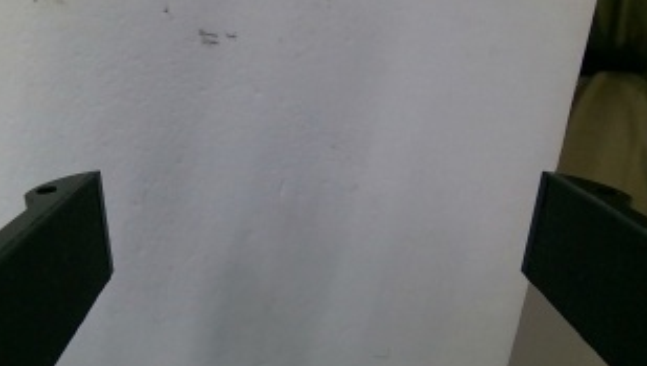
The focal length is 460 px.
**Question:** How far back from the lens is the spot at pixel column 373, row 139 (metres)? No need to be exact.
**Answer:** ~0.20m

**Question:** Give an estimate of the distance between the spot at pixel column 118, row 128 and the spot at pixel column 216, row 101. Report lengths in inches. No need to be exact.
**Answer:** ~2in

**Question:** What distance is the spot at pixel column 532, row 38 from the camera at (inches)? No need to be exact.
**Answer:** ~8in

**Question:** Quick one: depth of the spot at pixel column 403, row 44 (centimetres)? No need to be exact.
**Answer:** ~20cm

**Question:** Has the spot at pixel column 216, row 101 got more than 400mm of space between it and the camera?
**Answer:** no

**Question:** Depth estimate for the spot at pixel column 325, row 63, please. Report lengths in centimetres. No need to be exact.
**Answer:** ~20cm

